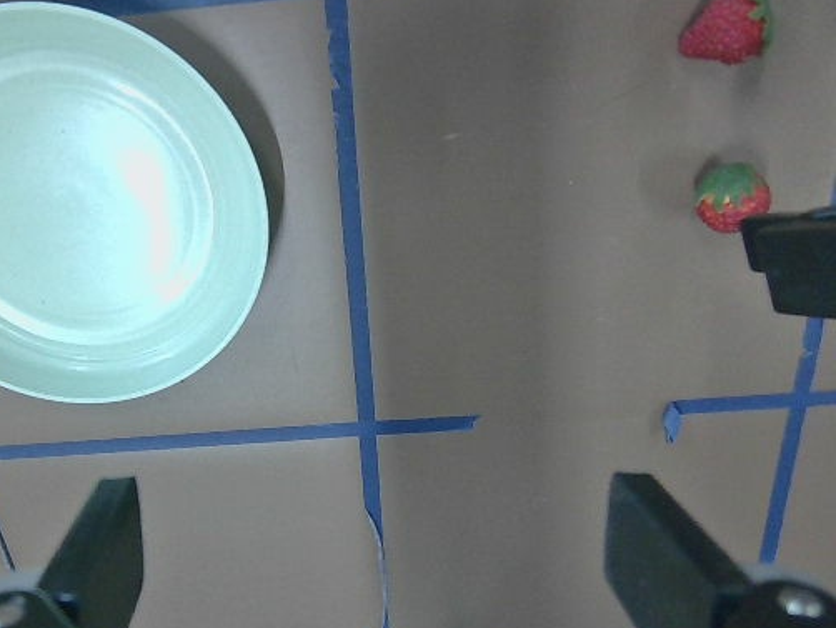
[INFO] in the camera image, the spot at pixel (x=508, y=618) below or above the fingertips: below
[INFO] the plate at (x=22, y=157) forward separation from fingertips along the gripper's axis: 22.6 centimeters
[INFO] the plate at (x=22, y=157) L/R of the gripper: left
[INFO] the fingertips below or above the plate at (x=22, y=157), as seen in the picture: below
